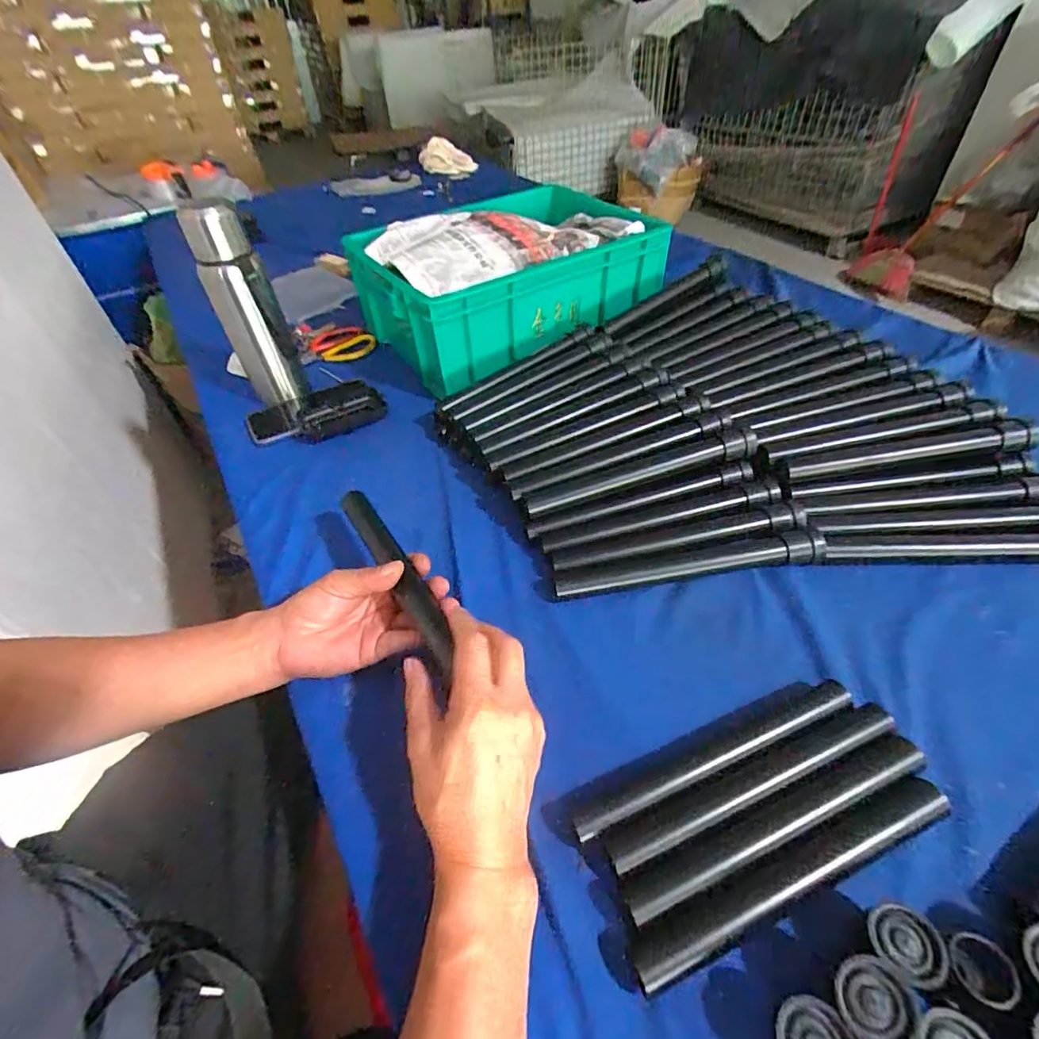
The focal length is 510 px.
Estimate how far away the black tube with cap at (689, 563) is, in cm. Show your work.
Edge pixels: (552, 582), (827, 543)
Physical size: about 25.5 cm
Size in the image = sqrt((827 - 552)^2 + (582 - 543)^2) = 278 px
Depth = focal length * physical size / size in the image = 510 * 25.5 / 278 = 46.8 cm
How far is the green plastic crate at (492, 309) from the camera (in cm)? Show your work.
Edge pixels: (365, 324), (671, 241)
Physical size: about 47.1 cm
Size in the image = sqrt((671 - 365)^2 + (324 - 241)^2) = 317 px
Depth = focal length * physical size / size in the image = 510 * 47.1 / 317 = 75.8 cm
